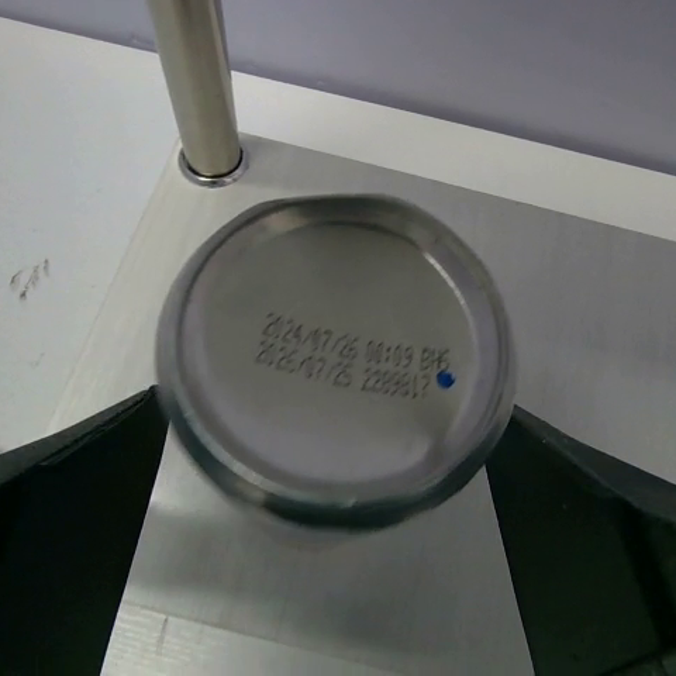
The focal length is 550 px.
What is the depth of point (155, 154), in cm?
32.3
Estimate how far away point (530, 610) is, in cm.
11.2
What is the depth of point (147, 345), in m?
0.211
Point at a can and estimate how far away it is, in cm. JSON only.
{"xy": [335, 358], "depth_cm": 7.6}
